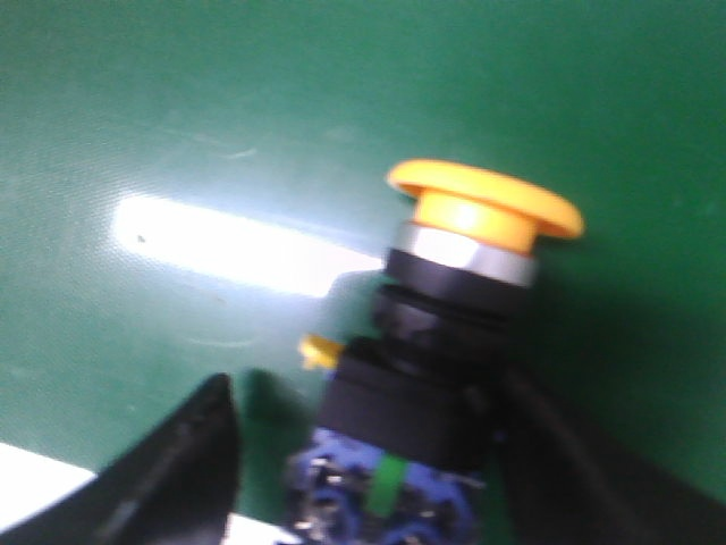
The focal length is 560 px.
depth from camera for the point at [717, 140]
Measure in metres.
Roughly 0.127 metres.
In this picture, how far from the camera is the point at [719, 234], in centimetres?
Roughly 12.6 centimetres.
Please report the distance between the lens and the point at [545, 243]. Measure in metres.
Roughly 0.130 metres.
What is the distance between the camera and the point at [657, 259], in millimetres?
Roughly 127 millimetres.
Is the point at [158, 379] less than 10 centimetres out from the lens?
Nope.
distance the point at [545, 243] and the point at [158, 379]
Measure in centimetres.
Roughly 9.8 centimetres.
